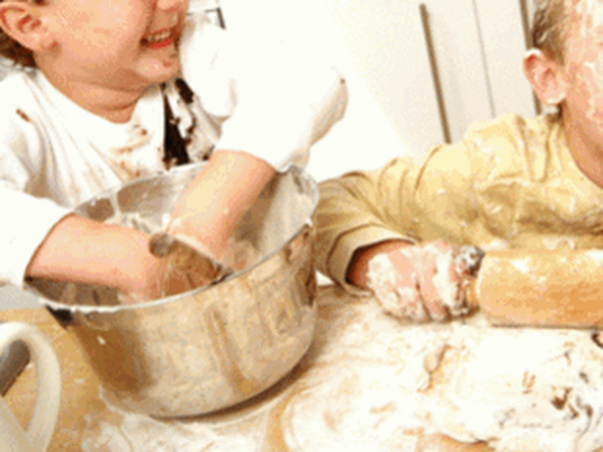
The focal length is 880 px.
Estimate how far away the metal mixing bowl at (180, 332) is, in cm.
60.6
